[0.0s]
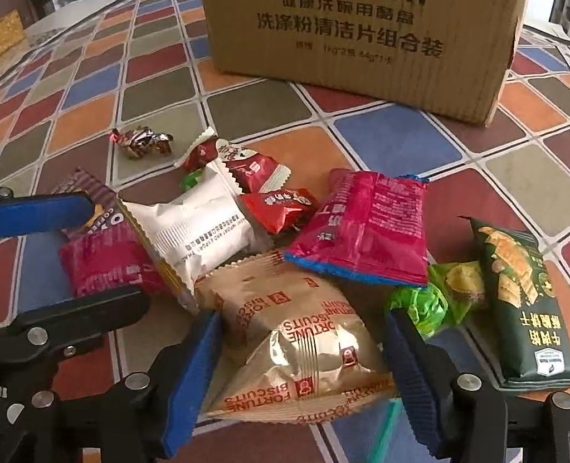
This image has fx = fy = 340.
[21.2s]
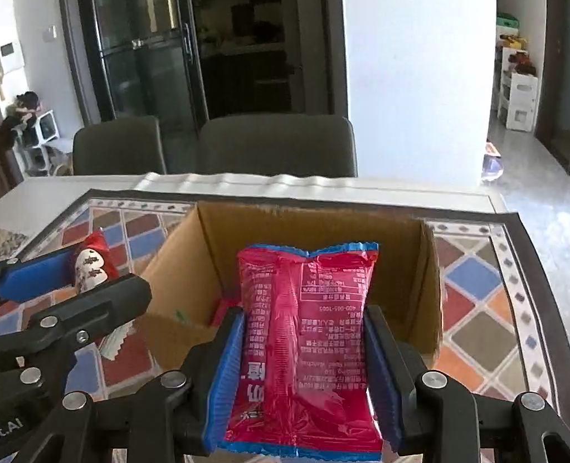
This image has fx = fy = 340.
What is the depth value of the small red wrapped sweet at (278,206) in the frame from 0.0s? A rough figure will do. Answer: 156 millimeters
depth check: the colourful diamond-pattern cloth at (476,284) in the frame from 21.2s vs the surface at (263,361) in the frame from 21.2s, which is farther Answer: the colourful diamond-pattern cloth at (476,284) in the frame from 21.2s
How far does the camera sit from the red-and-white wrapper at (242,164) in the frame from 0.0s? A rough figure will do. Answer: 176 millimeters
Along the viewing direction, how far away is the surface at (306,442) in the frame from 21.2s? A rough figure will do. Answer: 89 millimeters
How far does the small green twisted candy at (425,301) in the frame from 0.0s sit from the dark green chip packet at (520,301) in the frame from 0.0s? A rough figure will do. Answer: 43 millimeters
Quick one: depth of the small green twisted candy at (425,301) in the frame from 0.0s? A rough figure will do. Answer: 118 millimeters
